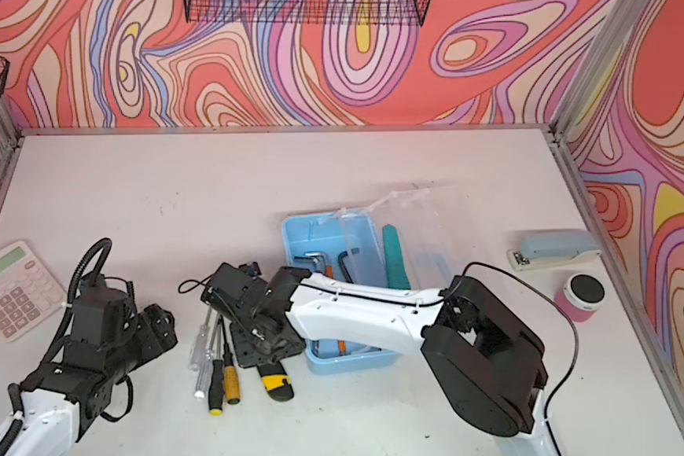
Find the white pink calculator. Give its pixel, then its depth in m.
(17, 292), 0.958 m
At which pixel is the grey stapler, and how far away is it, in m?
(539, 246), 0.986 m
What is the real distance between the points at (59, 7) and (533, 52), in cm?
92.5
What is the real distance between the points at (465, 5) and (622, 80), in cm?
33.0
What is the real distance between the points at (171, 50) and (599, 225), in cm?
91.3
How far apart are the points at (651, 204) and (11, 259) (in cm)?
110.9
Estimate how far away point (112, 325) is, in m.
0.69
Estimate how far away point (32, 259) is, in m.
1.00
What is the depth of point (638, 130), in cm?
102.8
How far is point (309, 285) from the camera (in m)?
0.66
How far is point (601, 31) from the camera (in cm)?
109.7
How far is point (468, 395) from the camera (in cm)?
52.0
